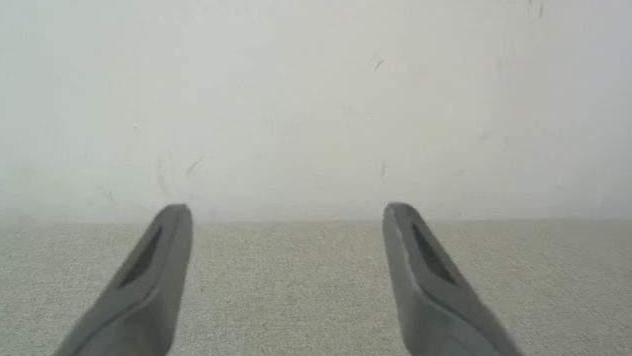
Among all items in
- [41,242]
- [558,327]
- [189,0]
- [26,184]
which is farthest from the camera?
[26,184]

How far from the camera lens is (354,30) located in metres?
0.52

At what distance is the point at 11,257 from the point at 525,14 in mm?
557

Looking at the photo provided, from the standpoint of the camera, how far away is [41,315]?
311 mm

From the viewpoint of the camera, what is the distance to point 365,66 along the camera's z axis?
1.779ft

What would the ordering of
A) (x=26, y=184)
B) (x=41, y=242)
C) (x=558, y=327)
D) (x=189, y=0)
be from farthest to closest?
(x=26, y=184) → (x=189, y=0) → (x=41, y=242) → (x=558, y=327)

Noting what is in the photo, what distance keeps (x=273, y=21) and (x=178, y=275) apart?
446mm

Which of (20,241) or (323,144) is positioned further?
(323,144)

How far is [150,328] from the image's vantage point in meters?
0.08

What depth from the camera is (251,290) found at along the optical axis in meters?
0.35

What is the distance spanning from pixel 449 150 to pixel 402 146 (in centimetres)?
6.3

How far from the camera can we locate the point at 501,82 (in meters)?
0.58

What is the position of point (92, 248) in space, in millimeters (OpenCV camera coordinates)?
(-178, 56, 392)

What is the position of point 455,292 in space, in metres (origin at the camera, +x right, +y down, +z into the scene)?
(0.022, 0.018, 0.080)

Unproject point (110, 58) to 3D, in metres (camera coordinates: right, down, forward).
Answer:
(-0.209, -0.121, 0.487)

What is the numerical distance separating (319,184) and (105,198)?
0.25 m

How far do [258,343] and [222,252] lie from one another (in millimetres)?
110

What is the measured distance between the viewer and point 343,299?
34.8cm

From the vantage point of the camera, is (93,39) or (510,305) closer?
(510,305)

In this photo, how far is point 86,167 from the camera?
54.1cm

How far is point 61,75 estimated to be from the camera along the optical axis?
487 millimetres

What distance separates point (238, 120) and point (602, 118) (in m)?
0.47

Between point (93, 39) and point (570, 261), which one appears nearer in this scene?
point (570, 261)
